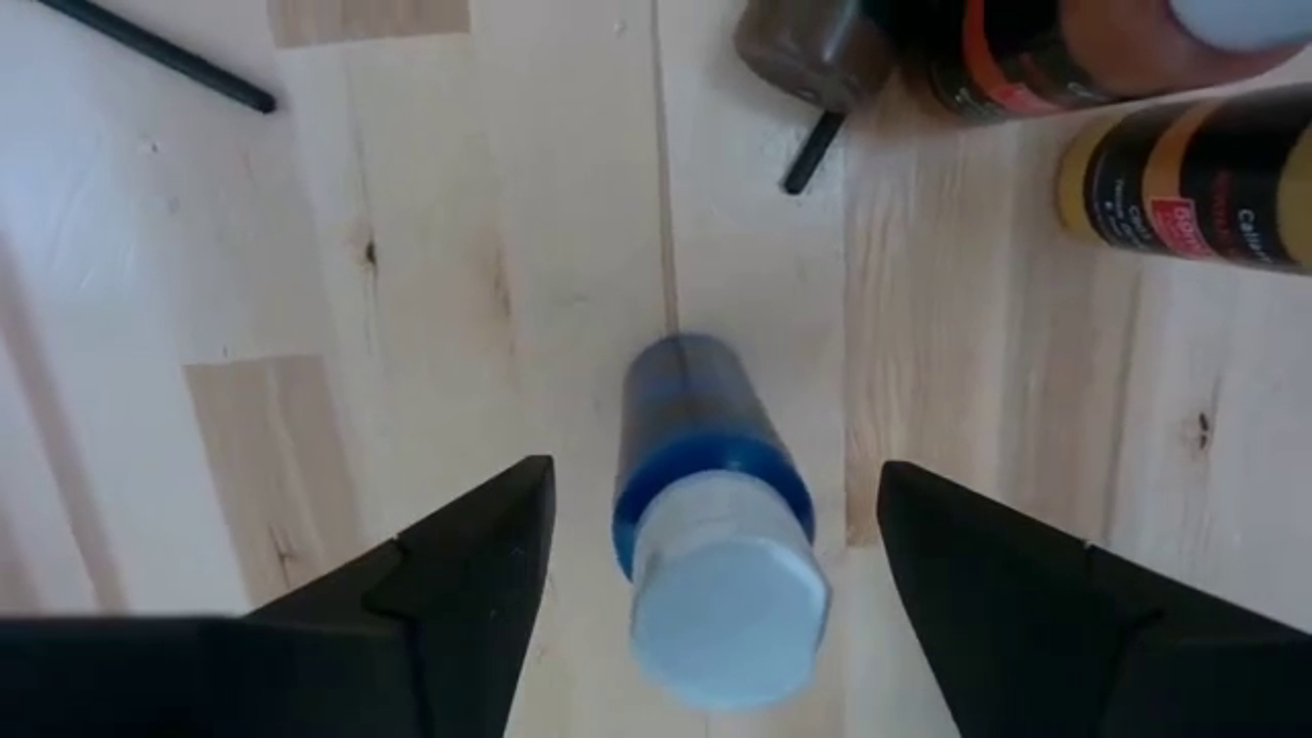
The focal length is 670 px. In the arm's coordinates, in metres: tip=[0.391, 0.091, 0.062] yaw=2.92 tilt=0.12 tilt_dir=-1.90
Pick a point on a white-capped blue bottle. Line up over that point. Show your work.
White-capped blue bottle: at (706, 511)
Where the gripper would land: (720, 484)
Gap right in the picture ≈ -0.004 m
Gap up in the picture ≈ 0.004 m
Picture right, in the arm's axes = (cos(yaw), sin(yaw)) = (cos(2.92), sin(2.92)) = (-0.976, 0.220)
Picture up, in the arm's axes = (-sin(yaw), cos(yaw)) = (-0.220, -0.976)
Move = gap right * picture right + gap up * picture up = -0.004 * (-0.976, 0.220) + 0.004 * (-0.220, -0.976) = (0.003, -0.005) m
Goal = tip + move = (0.391, 0.091) + (0.003, -0.005) = (0.394, 0.086) m
Length of the move = sqrt(0.003^2 + (-0.005)^2) = 0.006 m
Lined up already (within 0.02 m)? 0.006 < 0.02, so yes
